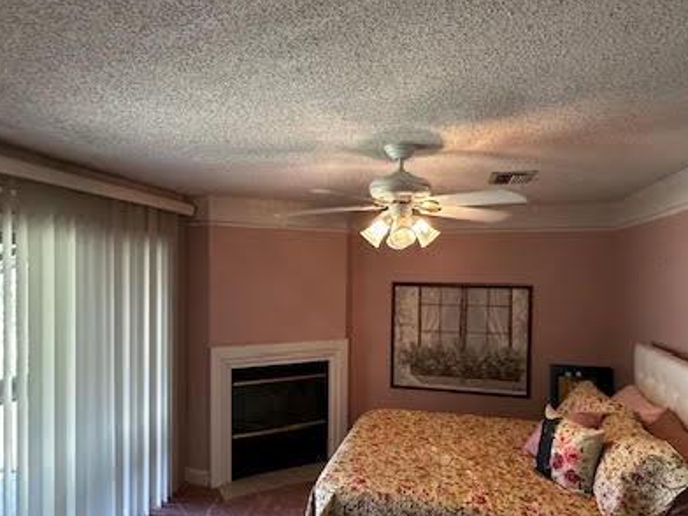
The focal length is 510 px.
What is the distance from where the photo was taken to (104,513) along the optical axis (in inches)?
123

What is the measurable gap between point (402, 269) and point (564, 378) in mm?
1657

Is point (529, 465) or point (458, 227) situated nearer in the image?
point (529, 465)

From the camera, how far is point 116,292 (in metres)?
3.21

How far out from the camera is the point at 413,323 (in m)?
4.68

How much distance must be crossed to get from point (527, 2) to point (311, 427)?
4.02 meters

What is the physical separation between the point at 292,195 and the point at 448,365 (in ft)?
6.89

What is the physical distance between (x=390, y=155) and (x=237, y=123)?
767 millimetres

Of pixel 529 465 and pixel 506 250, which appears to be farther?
pixel 506 250

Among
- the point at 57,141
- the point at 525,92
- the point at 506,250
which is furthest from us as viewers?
the point at 506,250

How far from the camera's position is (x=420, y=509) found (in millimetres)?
2379

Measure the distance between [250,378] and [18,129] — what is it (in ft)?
8.55

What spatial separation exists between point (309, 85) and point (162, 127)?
81 centimetres

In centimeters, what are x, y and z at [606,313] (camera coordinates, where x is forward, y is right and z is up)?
(428, 222, -48)

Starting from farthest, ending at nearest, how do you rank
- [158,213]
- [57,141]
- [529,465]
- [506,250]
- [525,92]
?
[506,250] > [158,213] > [529,465] > [57,141] > [525,92]

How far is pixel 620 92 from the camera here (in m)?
1.68

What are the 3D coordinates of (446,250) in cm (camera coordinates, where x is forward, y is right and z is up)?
(463, 94, 6)

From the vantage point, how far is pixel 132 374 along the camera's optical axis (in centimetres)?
339

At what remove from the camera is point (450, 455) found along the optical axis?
3.01 meters

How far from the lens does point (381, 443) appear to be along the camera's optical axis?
319 centimetres

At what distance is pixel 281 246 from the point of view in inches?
171

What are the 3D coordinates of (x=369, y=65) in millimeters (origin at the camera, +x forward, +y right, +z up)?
(1488, 73, 548)

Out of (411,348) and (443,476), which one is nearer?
(443,476)
